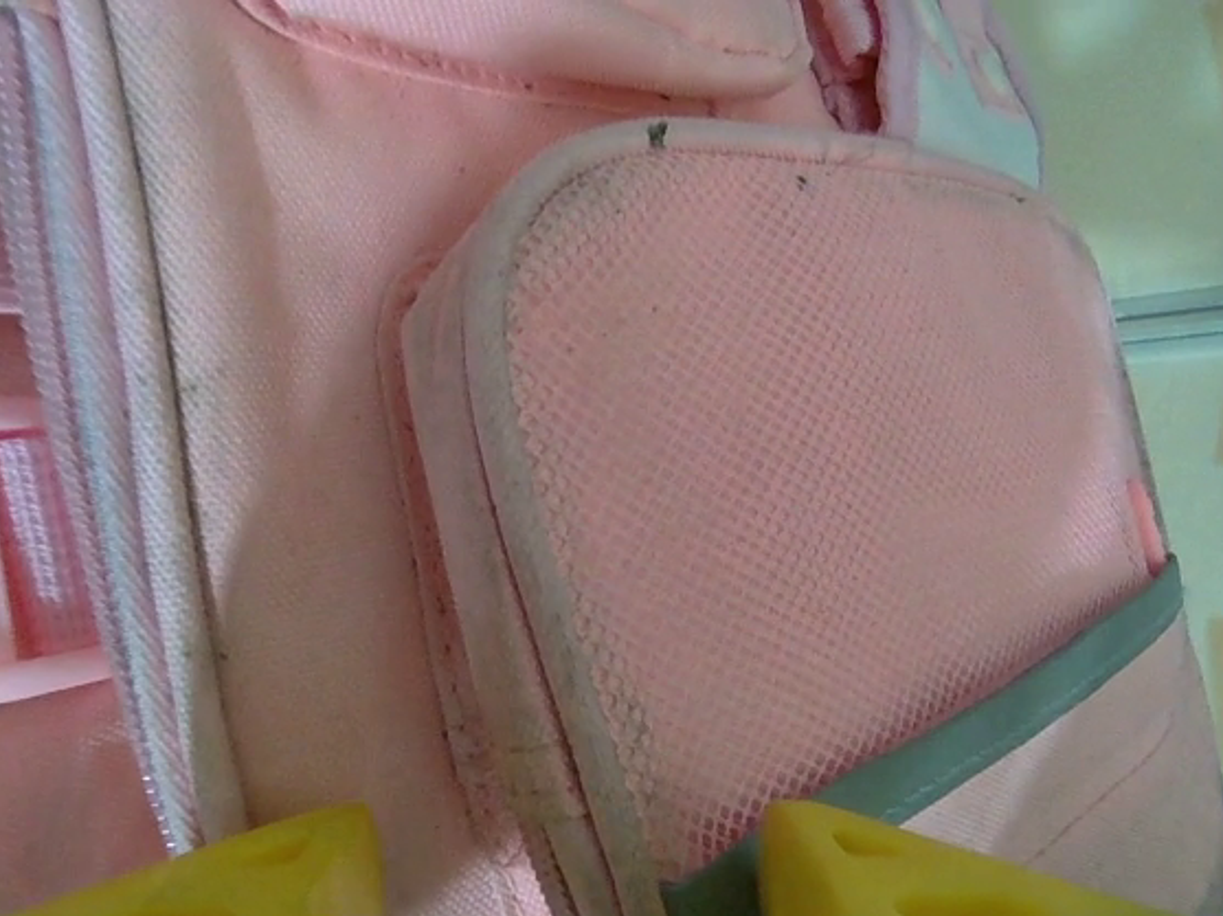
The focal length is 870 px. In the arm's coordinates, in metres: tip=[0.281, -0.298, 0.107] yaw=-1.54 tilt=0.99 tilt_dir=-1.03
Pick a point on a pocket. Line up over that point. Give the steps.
Pocket: pixel (769, 460)
Where the gripper would land: (568, 847)
Offset right in the picture ≈ 0.029 m
Offset up in the picture ≈ 0.042 m
Picture right, in the arm's axes = (cos(yaw), sin(yaw)) = (cos(-1.54), sin(-1.54)) = (0.031, -1.000)
Picture up, in the arm's axes = (-sin(yaw), cos(yaw)) = (1.000, 0.031)
Move = offset right * picture right + offset up * picture up = 0.029 * (0.031, -1.000) + 0.042 * (1.000, 0.031) = (0.043, -0.028) m
New position = tip + move = (0.281, -0.298) + (0.043, -0.028) = (0.324, -0.326) m
Length of the move = sqrt(0.043^2 + (-0.028)^2) = 0.051 m
Lined up already (within 0.02 m)? 0.051 >= 0.02, so no
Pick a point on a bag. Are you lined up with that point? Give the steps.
Bag: pixel (585, 416)
Where the gripper would land: (568, 847)
Offset right in the picture ≈ 0.004 m
Offset up in the picture ≈ 0.047 m
Picture right, in the arm's axes = (cos(yaw), sin(yaw)) = (cos(-1.54), sin(-1.54)) = (0.031, -1.000)
Picture up, in the arm's axes = (-sin(yaw), cos(yaw)) = (1.000, 0.031)
Move = offset right * picture right + offset up * picture up = 0.004 * (0.031, -1.000) + 0.047 * (1.000, 0.031) = (0.047, -0.003) m
New position = tip + move = (0.281, -0.298) + (0.047, -0.003) = (0.328, -0.301) m
Length of the move = sqrt(0.047^2 + (-0.003)^2) = 0.047 m
Lined up (within 0.02 m)? 0.047 >= 0.02, so no
